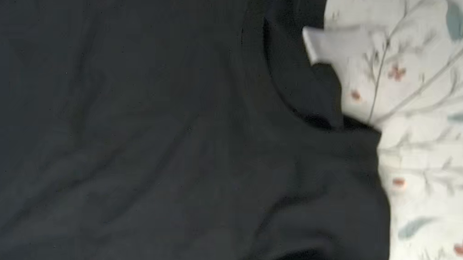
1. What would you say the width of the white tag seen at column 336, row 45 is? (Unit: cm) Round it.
3 centimeters or so.
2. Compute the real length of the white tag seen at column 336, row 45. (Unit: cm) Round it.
Roughly 5 centimeters at its longest.
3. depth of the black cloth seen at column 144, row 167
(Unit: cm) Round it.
31 centimeters.
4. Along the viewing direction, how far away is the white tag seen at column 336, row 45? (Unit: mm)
257 millimeters, roughly.
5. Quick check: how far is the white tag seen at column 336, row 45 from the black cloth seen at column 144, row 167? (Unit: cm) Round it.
Estimated: 21 centimeters.
